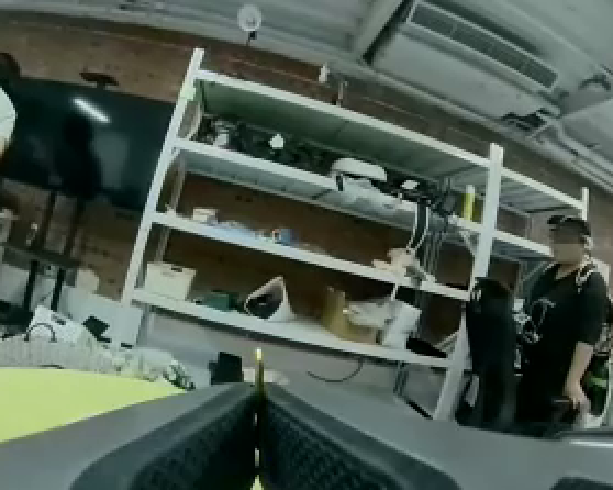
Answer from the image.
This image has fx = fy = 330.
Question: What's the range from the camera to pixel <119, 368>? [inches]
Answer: around 59.1 in

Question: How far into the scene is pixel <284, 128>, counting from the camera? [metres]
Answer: around 2.467 m

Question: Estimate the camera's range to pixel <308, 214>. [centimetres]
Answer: around 265.4 cm

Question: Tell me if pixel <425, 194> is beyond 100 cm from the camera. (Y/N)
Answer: Y

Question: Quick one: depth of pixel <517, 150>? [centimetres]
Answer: around 330.7 cm

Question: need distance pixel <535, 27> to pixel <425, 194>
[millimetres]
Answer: around 1744 mm

